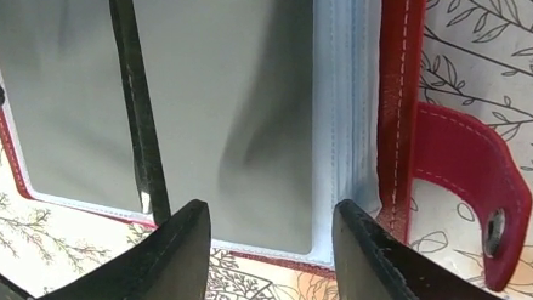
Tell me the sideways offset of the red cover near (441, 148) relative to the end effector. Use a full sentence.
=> Taken left-right from the claw, the red cover is located 0.043m to the right.
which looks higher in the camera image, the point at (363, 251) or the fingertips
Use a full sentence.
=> The fingertips are higher in the camera image.
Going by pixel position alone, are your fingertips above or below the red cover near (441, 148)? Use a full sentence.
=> The fingertips appear below the red cover near (441, 148) in the picture.
